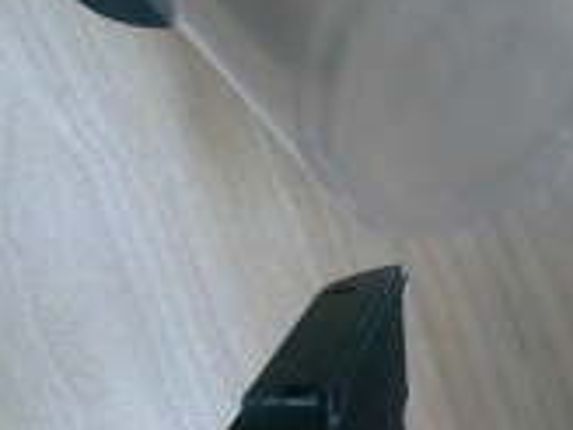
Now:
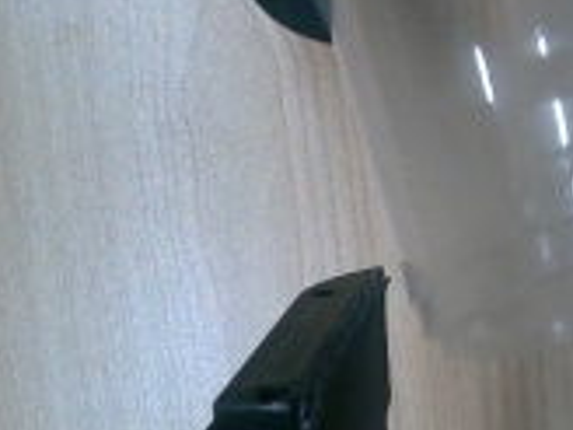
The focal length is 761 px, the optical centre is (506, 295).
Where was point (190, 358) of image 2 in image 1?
out of view
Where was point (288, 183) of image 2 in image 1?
[120, 275]
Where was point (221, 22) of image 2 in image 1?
[28, 149]
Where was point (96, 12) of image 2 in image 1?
out of view
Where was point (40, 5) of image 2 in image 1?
out of view
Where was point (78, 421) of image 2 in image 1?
out of view
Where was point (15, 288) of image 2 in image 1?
out of view
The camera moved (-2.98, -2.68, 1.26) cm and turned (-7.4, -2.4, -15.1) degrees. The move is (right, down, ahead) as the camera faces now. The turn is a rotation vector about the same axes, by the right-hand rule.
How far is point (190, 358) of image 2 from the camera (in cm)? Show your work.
Match in image 1: out of view, so can't triangulate
Estimated depth ≈ 17.5 cm
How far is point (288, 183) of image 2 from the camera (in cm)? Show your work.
Match in image 1: (120, 275)
Lens distortion: small
Without the rotation = (120, 275) rotated by (7.4, 2.4, 15.1) degrees = (183, 82)
Shift in x = 183 - 288 = -105 px
Pixels from centre = 183 - 506 = -323 px
Depth = (focal length · move right - pixels from centre · move ahead) / shift = (761 · (-2.98) - (-323) · 1.26) / (-105) = (-2267.78 - (-406.98)) / (-105) = -1860.8 / (-105) = 17.7 cm
